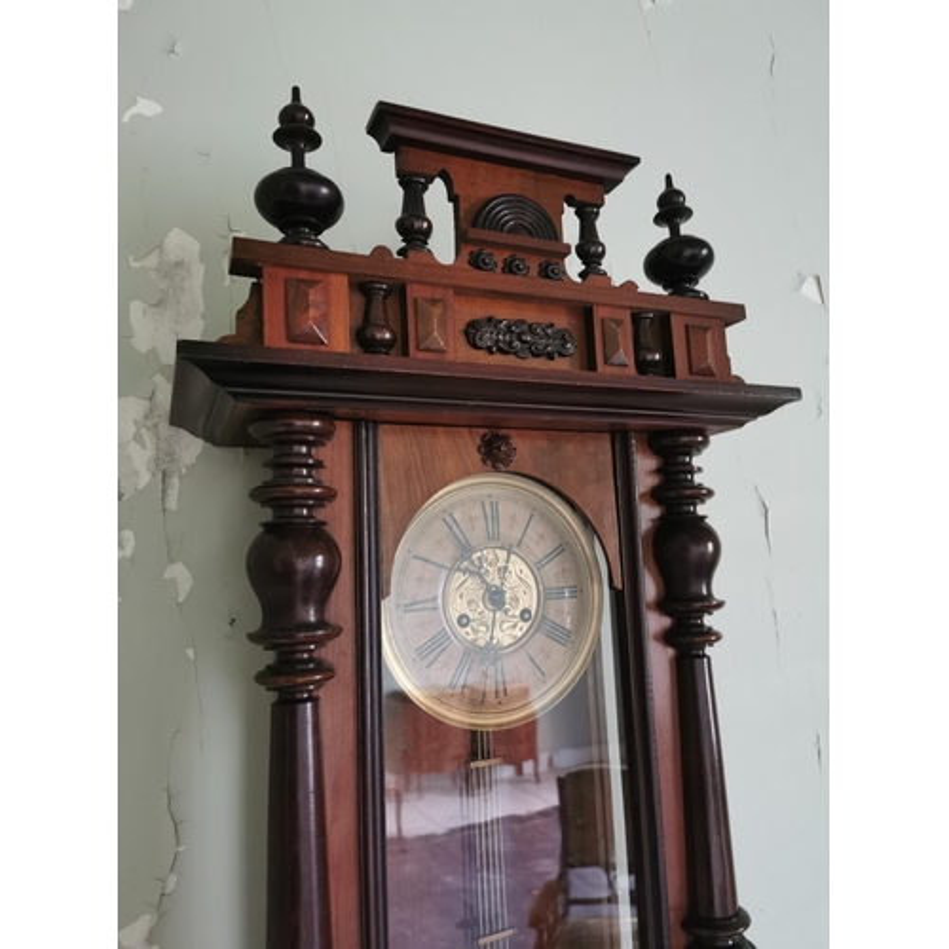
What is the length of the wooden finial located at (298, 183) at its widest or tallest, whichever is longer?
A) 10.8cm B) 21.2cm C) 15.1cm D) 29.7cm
A)

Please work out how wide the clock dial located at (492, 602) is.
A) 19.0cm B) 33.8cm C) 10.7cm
A)

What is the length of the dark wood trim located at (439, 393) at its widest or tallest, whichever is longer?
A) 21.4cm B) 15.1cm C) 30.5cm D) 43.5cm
D)

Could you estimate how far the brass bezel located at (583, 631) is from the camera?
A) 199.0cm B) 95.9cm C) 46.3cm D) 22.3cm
B)

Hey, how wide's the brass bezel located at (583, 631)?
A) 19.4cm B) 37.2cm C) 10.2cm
A)

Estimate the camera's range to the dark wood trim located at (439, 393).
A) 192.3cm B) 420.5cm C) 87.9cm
C)

